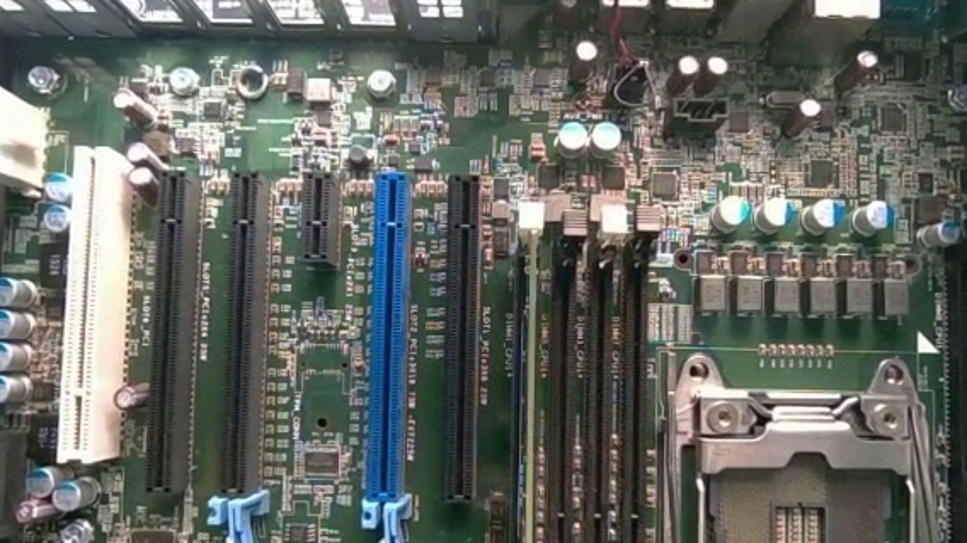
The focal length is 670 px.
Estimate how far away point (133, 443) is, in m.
0.19
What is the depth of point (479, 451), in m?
0.19
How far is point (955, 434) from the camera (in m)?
0.19
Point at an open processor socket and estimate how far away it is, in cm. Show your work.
Position in the image: (797, 535)
Edges: (671, 534), (933, 541)
Span in pixels = √((933 − 671)² + (541 − 534)²) = 262 px
Real span ≈ 7.6 cm
Distance = focal length × real span / span in pixels = 670 × 7.6 / 262 = 19.4 cm
